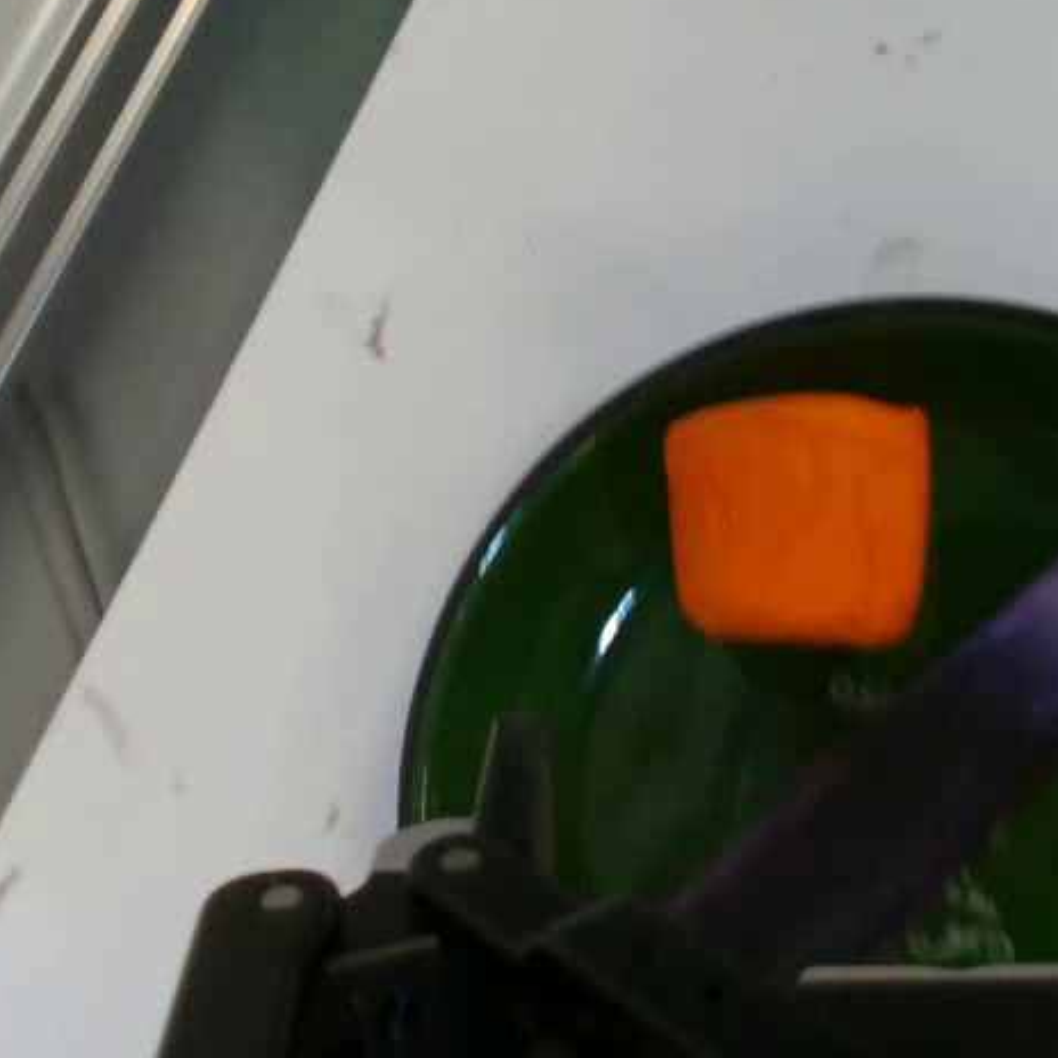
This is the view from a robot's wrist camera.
Straight-line distance, the green plate at x=525, y=648 to the eggplant at x=1004, y=696: 11.7 centimetres.
For the orange block, the width is 5.6 centimetres.
Of the green plate and the eggplant, the one nearer the lens is the eggplant.
